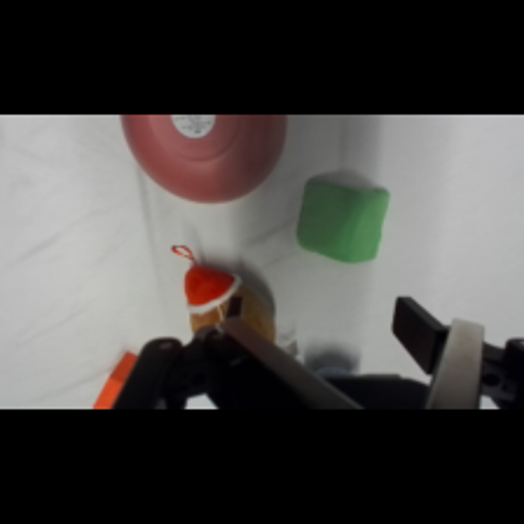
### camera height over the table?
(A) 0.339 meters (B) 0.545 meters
(A) 0.339 meters

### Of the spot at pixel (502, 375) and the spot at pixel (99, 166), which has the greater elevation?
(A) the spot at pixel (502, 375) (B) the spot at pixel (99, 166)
(A) the spot at pixel (502, 375)

